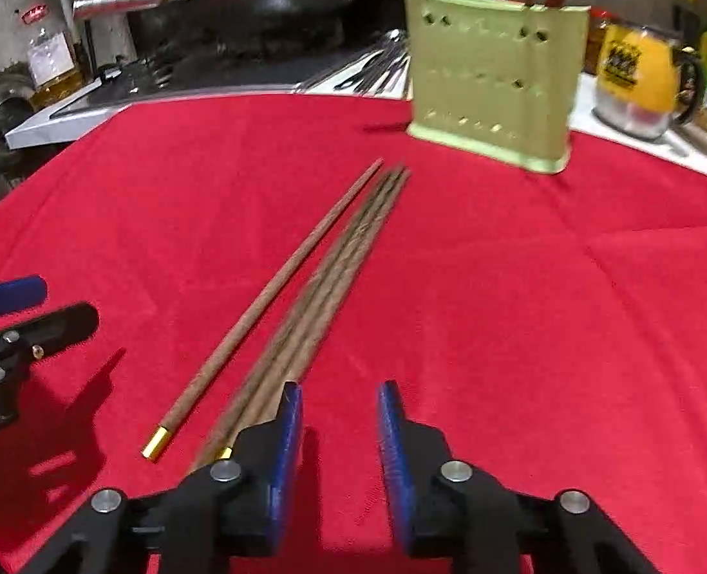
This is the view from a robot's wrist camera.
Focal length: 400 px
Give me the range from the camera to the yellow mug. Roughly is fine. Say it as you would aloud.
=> Two hundred ninety-five millimetres.
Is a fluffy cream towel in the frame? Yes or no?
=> No.
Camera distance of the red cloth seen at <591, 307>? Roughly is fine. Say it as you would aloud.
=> One hundred eighty-three millimetres.
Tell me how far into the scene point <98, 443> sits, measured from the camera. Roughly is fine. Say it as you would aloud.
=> One hundred forty-four millimetres.
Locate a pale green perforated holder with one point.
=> <495, 82>
